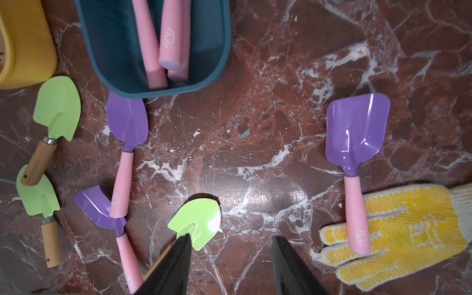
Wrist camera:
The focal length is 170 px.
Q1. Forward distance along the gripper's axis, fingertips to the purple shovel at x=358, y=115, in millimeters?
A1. 141mm

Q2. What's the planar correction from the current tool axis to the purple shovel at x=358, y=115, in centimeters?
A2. 15.8cm to the right, 3.0cm up

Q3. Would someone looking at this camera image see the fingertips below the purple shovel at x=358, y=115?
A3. yes

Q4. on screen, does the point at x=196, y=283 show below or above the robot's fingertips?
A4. below

